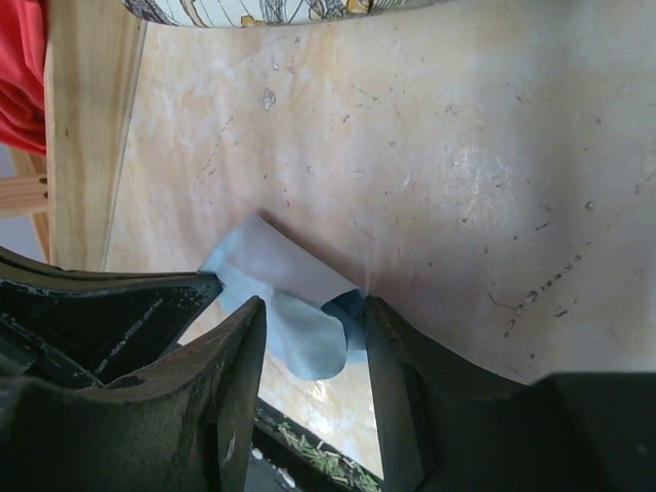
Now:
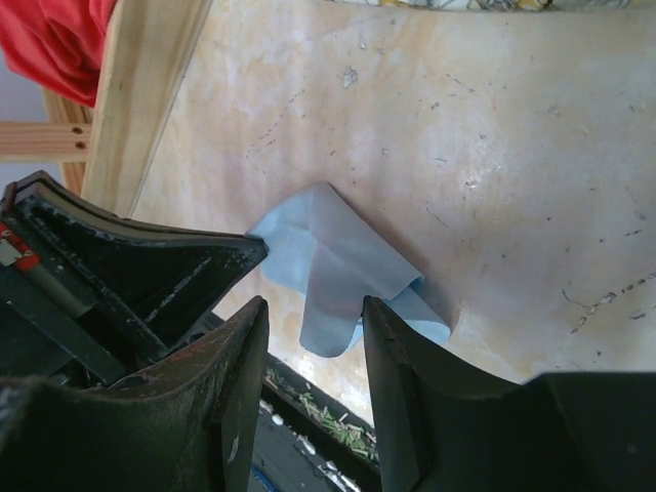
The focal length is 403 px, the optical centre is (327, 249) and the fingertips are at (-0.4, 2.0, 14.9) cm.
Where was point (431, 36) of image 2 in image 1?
[332, 49]
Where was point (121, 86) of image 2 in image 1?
[67, 133]
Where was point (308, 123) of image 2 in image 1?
[240, 149]
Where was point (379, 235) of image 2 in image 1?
[314, 256]
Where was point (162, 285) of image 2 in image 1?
[112, 333]
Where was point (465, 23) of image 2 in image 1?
[360, 33]
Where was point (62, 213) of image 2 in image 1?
out of view
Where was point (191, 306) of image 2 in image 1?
[146, 351]
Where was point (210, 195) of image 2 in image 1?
[168, 231]
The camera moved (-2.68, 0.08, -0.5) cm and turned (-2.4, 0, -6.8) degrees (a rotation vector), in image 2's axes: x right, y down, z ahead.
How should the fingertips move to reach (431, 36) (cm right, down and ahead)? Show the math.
Same point in image 1: (332, 49)
Lens distortion: small
Without the rotation = (332, 49) rotated by (2.4, 0, 6.8) degrees = (357, 30)
Shift in x = 357 - 431 = -74 px
Pixels from centre = 357 - 327 = 30 px
Depth = (focal length * move right - pixels from centre * move ahead) / shift = (403 * (-2.68) - 30 * (-0.5)) / (-74) = (-1080.04 - (-15)) / (-74) = -1065.04 / (-74) = 14.4 cm
Right of the camera = (x - centre x) * depth / focal length = (431 - 327) * 14.4 / 403 = 3.7 cm
Down from the camera = (y - centre y) * depth / focal length = (36 - 249) * 14.4 / 403 = -7.6 cm
From the fingertips = (right, down, depth) - fingertips = (3.7, -7.6, 14.4) - (-0.4, 2.0, 14.9) = (4.1, -9.6, -0.5) cm
Between the fingers? no
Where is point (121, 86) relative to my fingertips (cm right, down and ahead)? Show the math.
Same point in image 1: (67, 133)
Lens distortion: small
Without the rotation = (67, 133) rotated by (2.4, 0, 6.8) degrees = (80, 84)
Shift in x = 80 - 121 = -41 px
Pixels from centre = 80 - 327 = -247 px
Depth = (focal length * move right - pixels from centre * move ahead) / shift = (403 * (-2.68) - (-247) * (-0.5)) / (-41) = (-1080.04 - 123.5) / (-41) = -1203.54 / (-41) = 29.4 cm
Right of the camera: about -15.3 cm
Down from the camera: about -12.0 cm
From the fingertips = (right, down, depth) - fingertips = (-15.3, -12.0, 29.4) - (-0.4, 2.0, 14.9) = (-14.9, -14.0, 14.5) cm
Between the fingers? no
